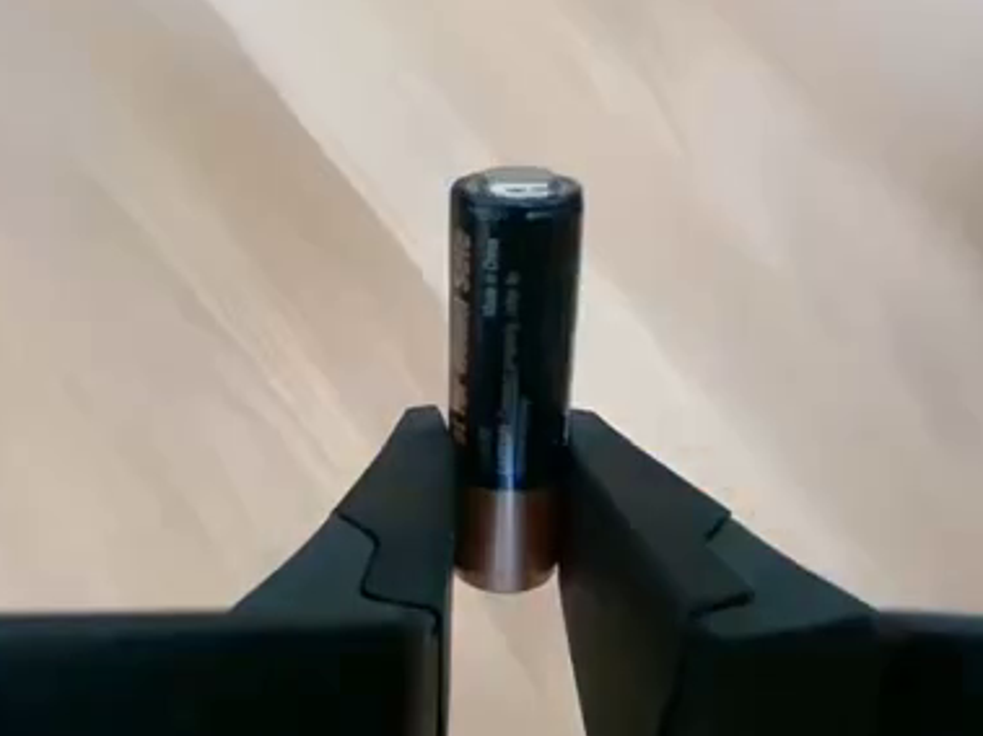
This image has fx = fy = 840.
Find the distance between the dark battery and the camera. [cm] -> About 9 cm.
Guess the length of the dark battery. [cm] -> About 5 cm.
